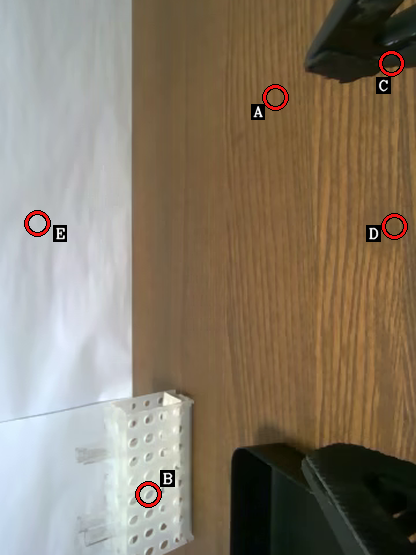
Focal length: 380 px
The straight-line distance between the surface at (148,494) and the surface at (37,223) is 0.38 m.
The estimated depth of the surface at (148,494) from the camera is 0.44 m.
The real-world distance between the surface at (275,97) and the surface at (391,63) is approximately 0.29 m.
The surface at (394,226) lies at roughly 0.25 m from the camera.
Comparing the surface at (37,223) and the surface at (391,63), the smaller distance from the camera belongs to the surface at (391,63).
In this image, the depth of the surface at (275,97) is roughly 0.34 m.
